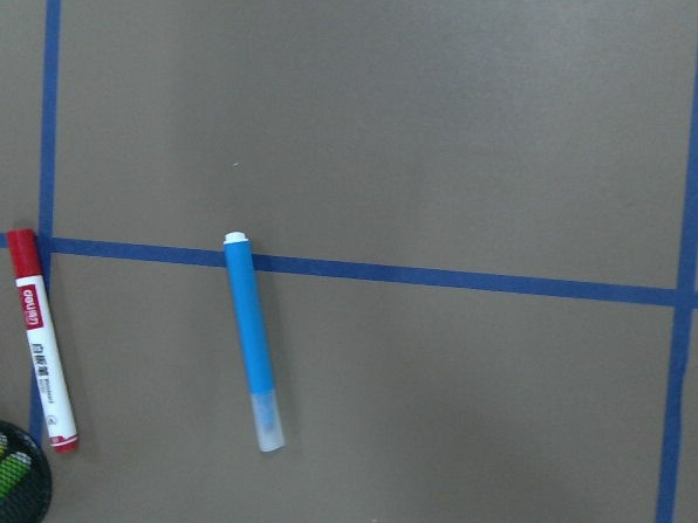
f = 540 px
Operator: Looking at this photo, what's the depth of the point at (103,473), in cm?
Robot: Looks like 35.6 cm.
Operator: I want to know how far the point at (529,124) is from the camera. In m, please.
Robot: About 0.314 m from the camera.
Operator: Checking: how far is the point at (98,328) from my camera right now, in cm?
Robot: That's 35.2 cm.
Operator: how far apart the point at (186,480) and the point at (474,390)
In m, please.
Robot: Around 0.192 m, point to point.
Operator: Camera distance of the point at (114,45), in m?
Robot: Somewhere near 0.344 m.
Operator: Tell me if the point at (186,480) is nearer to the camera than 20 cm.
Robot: no
